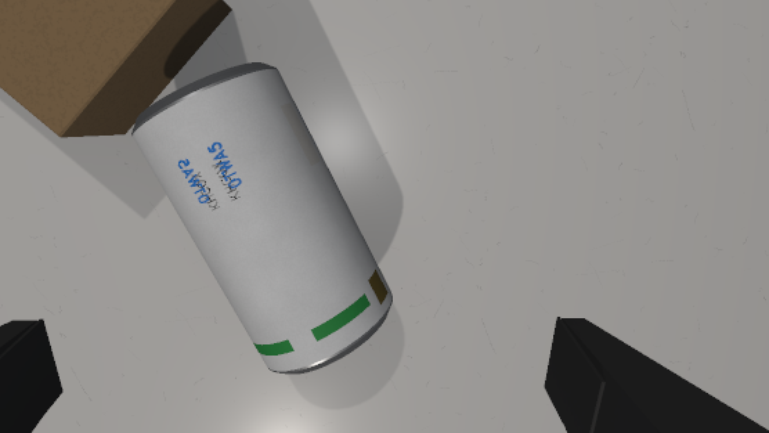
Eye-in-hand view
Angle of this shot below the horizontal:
78°
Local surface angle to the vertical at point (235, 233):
78°
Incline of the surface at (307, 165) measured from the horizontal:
59°
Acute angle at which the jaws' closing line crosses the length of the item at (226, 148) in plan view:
63°
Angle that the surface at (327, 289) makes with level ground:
24°
